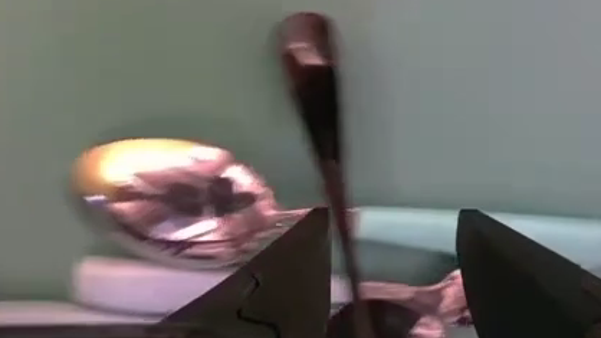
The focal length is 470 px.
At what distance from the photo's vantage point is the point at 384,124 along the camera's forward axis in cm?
15.0

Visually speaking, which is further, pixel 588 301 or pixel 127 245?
pixel 127 245

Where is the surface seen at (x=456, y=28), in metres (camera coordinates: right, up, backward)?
(0.050, 0.045, -0.142)

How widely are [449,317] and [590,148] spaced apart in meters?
0.083

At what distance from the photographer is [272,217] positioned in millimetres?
153

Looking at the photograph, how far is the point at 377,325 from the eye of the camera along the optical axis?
167mm

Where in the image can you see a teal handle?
(555, 238)

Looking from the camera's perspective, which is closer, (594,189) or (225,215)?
(225,215)

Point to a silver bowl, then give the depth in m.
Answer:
[171, 189], 0.144 m

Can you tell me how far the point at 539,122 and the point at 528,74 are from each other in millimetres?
19

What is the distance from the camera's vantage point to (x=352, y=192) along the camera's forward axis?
0.157 m

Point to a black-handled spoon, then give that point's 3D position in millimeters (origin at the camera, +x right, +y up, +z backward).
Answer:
(317, 99), at (5, 21, -141)

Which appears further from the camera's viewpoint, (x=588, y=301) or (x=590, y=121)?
(x=590, y=121)

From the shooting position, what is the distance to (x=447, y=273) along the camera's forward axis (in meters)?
0.170

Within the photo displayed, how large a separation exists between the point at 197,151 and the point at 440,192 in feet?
0.274

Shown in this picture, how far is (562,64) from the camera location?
0.151m

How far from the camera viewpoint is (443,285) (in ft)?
0.550

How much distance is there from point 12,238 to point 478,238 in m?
0.131

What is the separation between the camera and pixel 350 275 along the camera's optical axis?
0.161 m

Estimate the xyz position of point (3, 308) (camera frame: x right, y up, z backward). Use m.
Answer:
(-0.087, -0.041, -0.150)
